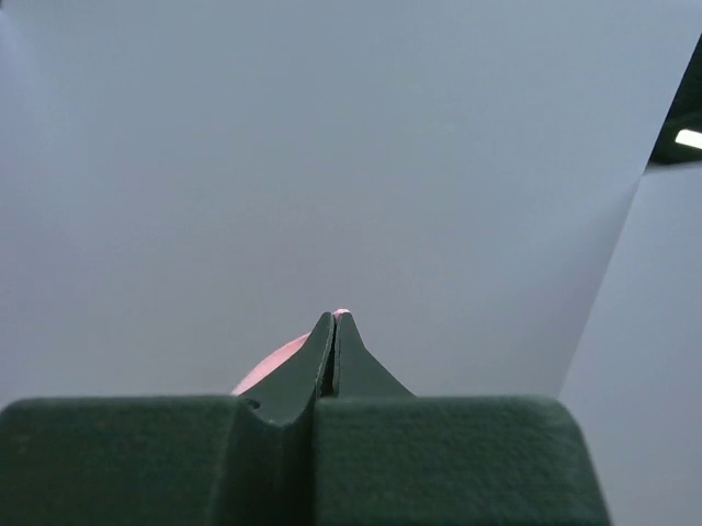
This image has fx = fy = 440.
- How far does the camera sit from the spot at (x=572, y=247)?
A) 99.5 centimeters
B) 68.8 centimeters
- B
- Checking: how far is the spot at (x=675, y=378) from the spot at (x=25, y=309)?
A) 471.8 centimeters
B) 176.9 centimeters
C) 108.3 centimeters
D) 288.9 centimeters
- C
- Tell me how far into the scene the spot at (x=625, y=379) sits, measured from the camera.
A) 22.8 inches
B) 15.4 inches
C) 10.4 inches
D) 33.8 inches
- A
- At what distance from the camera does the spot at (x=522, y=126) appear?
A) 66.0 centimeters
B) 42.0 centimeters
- A
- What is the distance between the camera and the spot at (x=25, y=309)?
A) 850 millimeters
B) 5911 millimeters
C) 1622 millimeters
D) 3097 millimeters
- A
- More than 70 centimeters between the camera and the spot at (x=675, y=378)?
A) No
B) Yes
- A
